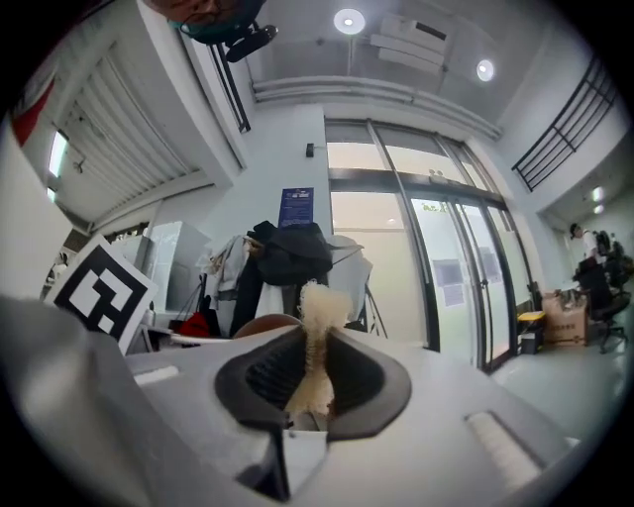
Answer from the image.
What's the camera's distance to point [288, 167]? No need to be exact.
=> 147 cm
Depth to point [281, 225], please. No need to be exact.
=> 121 cm
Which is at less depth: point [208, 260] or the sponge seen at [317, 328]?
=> The sponge seen at [317, 328]
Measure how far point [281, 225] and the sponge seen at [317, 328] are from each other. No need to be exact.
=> 119 cm
